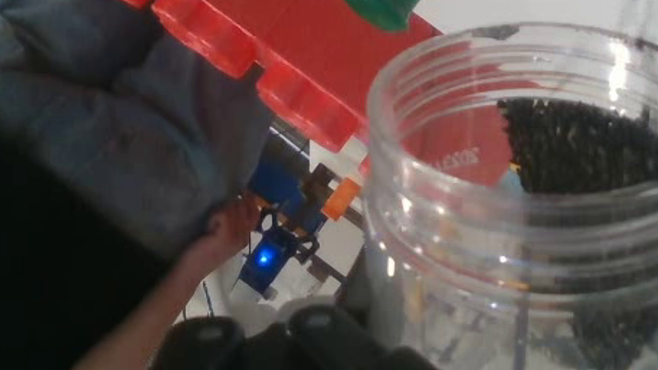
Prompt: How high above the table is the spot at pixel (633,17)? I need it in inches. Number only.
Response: 0.0

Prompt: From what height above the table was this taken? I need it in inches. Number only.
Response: 8.0

